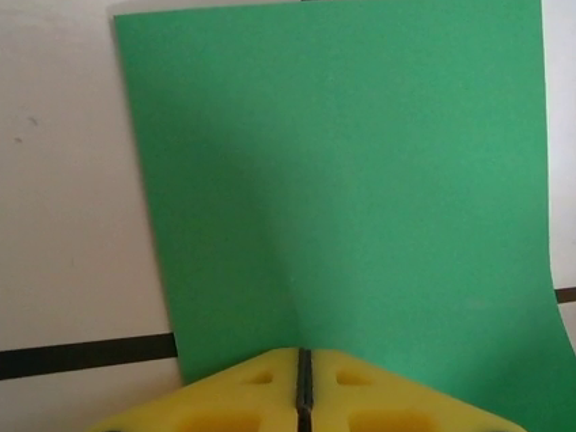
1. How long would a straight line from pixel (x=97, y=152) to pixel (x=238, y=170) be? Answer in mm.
22mm
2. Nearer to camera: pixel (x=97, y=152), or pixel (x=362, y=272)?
pixel (x=97, y=152)
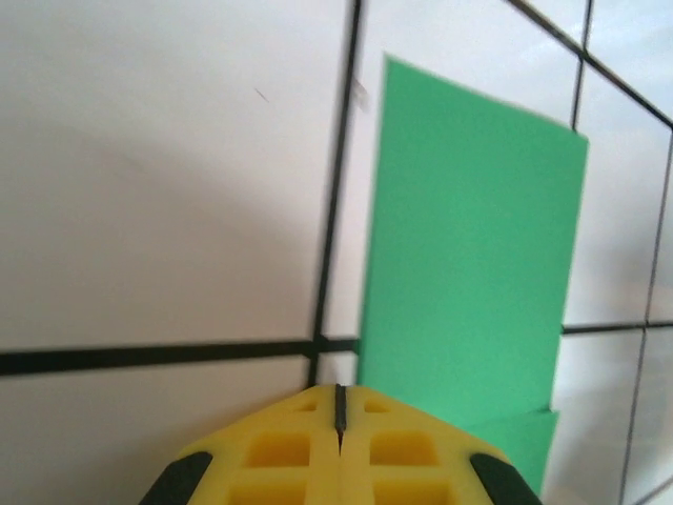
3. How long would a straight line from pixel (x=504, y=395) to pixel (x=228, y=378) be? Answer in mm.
98mm
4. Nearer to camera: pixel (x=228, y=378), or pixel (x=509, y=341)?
pixel (x=228, y=378)
